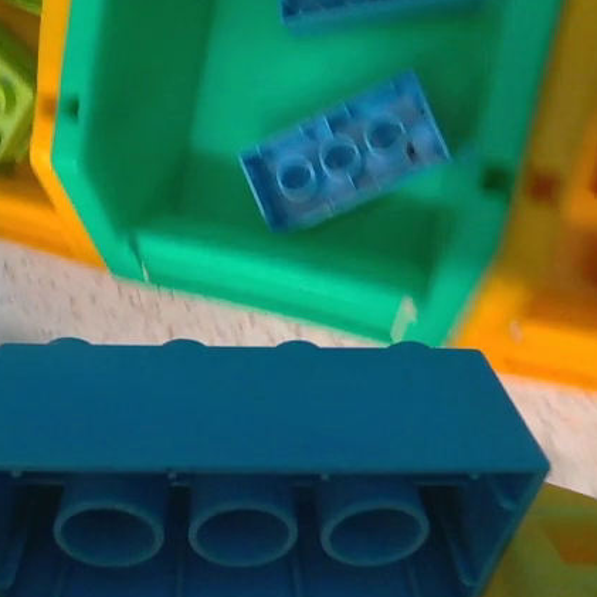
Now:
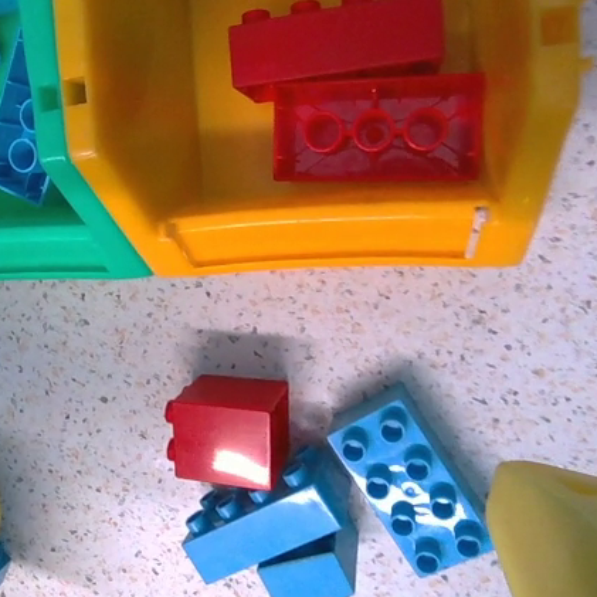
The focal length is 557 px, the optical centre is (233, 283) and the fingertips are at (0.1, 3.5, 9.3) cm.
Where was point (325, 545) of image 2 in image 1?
out of view
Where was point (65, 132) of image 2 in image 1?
[507, 221]
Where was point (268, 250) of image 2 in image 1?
[587, 371]
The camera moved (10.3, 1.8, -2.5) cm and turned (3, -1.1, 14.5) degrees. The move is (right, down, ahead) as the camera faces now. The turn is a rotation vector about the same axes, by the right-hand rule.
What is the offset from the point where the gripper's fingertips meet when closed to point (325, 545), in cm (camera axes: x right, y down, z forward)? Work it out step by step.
Match in image 1: out of view, so can't triangulate
Depth by eye ~ 20.3 cm
Right of the camera = (x - centre x) * depth / focal length = (325 - 233) * 20.3 / 557 = 3.4 cm
Down from the camera = (y - centre y) * depth / focal length = (545 - 283) * 20.3 / 557 = 9.5 cm
Offset = (right, down, depth) - fingertips = (3.4, 9.5, 20.3) - (0.1, 3.5, 9.3) = (3.3, 6.0, 11.0) cm
Is that point where the fingertips would close? no
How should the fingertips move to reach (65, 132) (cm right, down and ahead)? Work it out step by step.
Match in image 1: (507, 221)
Lens distortion: small
With the camera's turn undone = (507, 221) rotated by (-3, 1.1, -14.5) degrees = (497, 182)
Parallax in x = 497 - 65 = 432 px
Pixels from centre = 497 - 233 = 264 px
Depth = (focal length * move right - pixels from centre * move ahead) / parallax = (557 * 10.3 - 264 * (-2.5)) / 432 = (5737.1 - (-660)) / 432 = 6397.1 / 432 = 14.8 cm
Right of the camera = (x - centre x) * depth / focal length = (65 - 233) * 14.8 / 557 = -4.5 cm
Down from the camera = (y - centre y) * depth / focal length = (132 - 283) * 14.8 / 557 = -4.0 cm
Offset = (right, down, depth) - fingertips = (-4.5, -4.0, 14.8) - (0.1, 3.5, 9.3) = (-4.6, -7.5, 5.5) cm
Is that point where the fingertips would close? no
